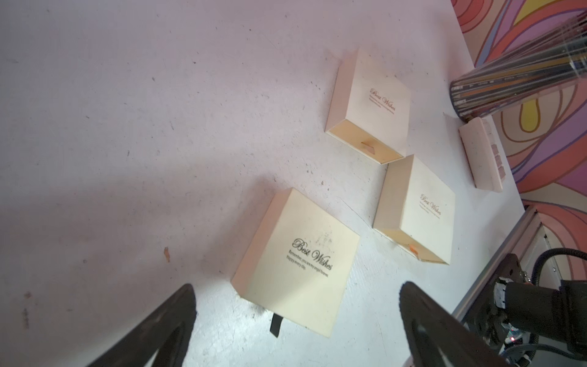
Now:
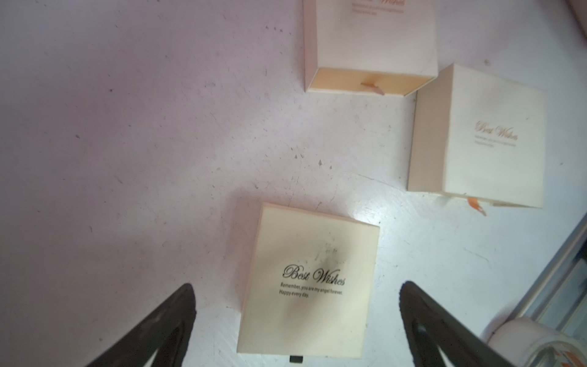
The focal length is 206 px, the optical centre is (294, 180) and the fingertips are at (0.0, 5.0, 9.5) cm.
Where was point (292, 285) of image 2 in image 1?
[296, 255]
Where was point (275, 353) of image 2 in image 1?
[268, 309]
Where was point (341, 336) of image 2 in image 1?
[320, 313]
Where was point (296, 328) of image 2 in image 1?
[290, 293]
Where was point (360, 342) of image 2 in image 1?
[332, 323]
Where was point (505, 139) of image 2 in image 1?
[434, 211]
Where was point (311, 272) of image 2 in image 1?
[311, 250]
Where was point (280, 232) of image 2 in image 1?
[298, 211]
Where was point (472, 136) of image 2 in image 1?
[418, 201]
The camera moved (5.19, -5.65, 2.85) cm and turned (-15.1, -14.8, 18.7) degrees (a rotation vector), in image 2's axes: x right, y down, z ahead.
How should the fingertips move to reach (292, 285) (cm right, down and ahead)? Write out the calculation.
Match in image 1: (296, 255)
Lens distortion: small
Corrected for the turn = (296, 255) rotated by (15.1, 14.8, -18.7) degrees = (364, 187)
Shift in y = 187 − 285 = -98 px
Pixels from centre = 187 − 180 = 7 px
Depth = (focal length × move down − pixels from centre × move ahead) ÷ shift = (206 × (-5.65) − 7 × 2.85) ÷ (-98) = (-1163.9 − 19.95) ÷ (-98) = -1183.85 ÷ (-98) = 12.1 cm
Right of the camera ≈ -0.1 cm
Down from the camera ≈ 5.8 cm
From the fingertips = (right, down, depth) − fingertips = (-0.1, 5.8, 12.1) − (0.0, 5.0, 9.5) = (-0.1, 0.8, 2.6) cm
Between the fingers? no
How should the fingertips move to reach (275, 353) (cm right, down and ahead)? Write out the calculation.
Match in image 1: (268, 309)
Lens distortion: small
Corrected for the turn = (268, 309) rotated by (15.1, 14.8, -18.7) degrees = (351, 239)
Shift in y = 239 − 353 = -114 px
Pixels from centre = 239 − 180 = 59 px
Depth = (focal length × move down − pixels from centre × move ahead) ÷ shift = (206 × (-5.65) − 59 × 2.85) ÷ (-114) = (-1163.9 − 168.15) ÷ (-114) = -1332.05 ÷ (-114) = 11.7 cm
Right of the camera ≈ -1.1 cm
Down from the camera ≈ 9.3 cm
From the fingertips = (right, down, depth) − fingertips = (-1.1, 9.3, 11.7) − (0.0, 5.0, 9.5) = (-1.1, 4.3, 2.2) cm
Between the fingers? no
